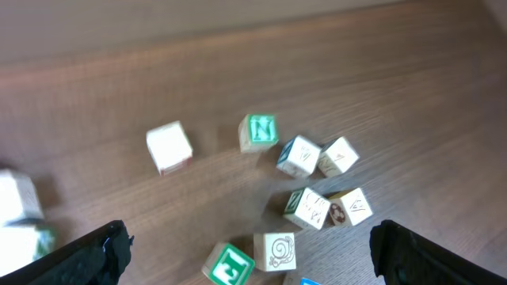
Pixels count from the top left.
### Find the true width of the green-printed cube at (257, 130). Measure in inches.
I'd say 1.5 in.

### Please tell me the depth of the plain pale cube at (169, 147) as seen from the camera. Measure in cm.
Roughly 22.2 cm from the viewpoint.

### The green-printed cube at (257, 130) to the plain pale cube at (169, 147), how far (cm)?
Around 8.4 cm.

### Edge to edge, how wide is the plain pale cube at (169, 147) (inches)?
Close to 1.3 in.

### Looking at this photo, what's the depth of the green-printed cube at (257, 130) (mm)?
253 mm or so.

